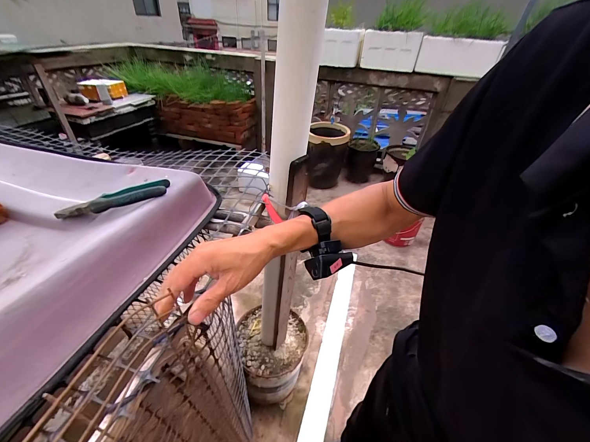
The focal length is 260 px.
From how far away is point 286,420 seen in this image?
1.08 meters

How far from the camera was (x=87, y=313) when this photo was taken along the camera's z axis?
31.6 cm

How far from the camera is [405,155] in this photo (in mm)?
2378

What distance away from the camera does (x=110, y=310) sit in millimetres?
333

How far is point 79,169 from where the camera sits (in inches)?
24.33

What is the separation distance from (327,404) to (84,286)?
116.5 centimetres

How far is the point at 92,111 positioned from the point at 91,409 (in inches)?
102.91

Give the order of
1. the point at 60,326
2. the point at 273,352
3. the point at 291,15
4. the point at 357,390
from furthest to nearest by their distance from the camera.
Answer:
the point at 357,390 > the point at 273,352 > the point at 291,15 > the point at 60,326

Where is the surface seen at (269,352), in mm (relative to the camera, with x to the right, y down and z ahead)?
(-96, 489, 963)

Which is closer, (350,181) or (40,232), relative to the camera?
(40,232)

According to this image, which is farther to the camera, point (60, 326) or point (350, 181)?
point (350, 181)

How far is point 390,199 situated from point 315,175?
84.29 inches

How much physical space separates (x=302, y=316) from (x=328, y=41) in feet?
7.18

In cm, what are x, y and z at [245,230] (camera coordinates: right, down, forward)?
(-9.1, 1.7, 47.5)

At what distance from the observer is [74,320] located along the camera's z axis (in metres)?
0.31

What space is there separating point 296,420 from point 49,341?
111.0 cm

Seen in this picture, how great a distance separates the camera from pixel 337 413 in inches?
43.98

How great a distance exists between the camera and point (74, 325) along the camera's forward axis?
305mm

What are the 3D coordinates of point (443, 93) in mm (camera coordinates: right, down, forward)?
(1355, -1166, 2353)

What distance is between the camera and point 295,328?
1.05 m

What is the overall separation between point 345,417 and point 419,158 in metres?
1.22

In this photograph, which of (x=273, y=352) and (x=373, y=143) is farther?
(x=373, y=143)

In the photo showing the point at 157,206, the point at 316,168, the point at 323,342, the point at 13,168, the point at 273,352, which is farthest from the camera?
the point at 316,168
